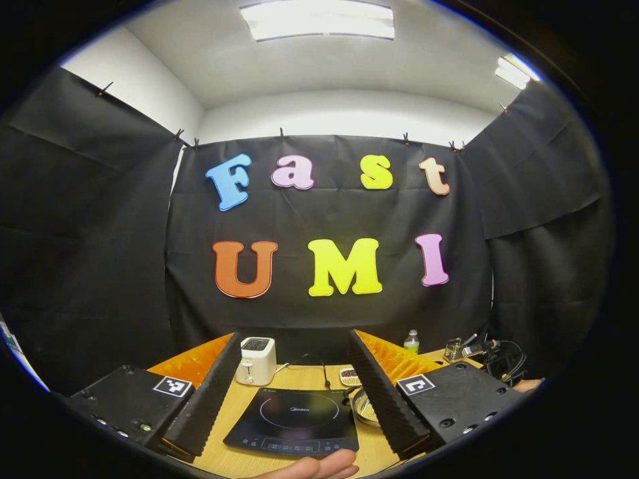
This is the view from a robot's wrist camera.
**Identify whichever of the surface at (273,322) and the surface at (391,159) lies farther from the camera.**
the surface at (391,159)

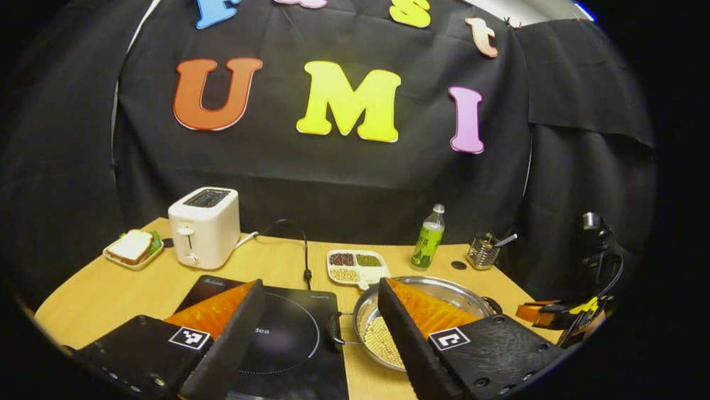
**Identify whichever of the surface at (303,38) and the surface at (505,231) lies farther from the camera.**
the surface at (505,231)

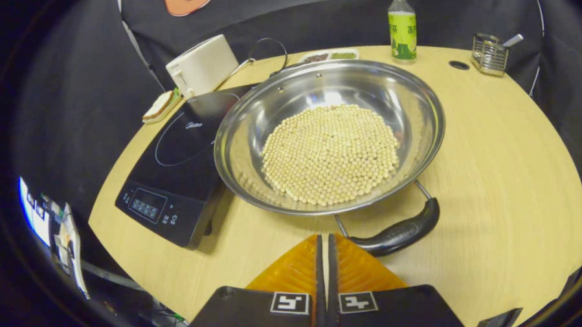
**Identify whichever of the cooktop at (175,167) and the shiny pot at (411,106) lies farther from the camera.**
the cooktop

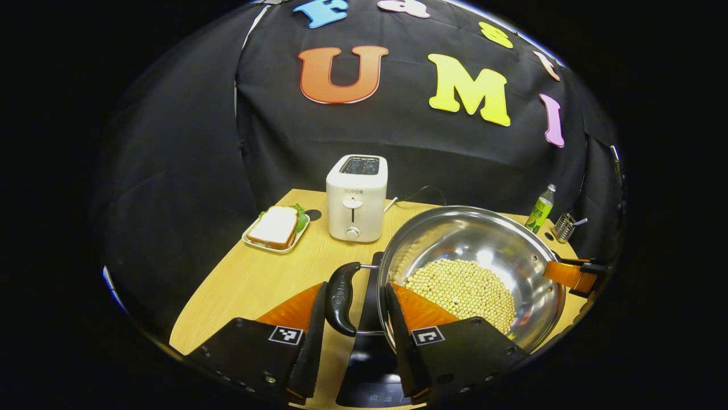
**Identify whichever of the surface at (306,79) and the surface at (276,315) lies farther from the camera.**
the surface at (306,79)

